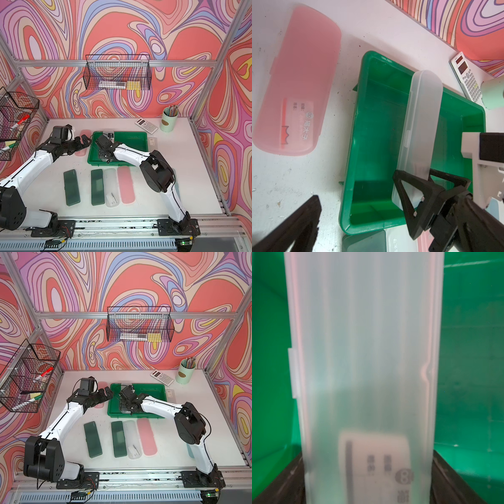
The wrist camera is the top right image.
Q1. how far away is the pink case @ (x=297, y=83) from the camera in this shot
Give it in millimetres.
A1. 204 mm

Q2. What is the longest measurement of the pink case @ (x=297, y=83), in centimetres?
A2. 21.9 cm

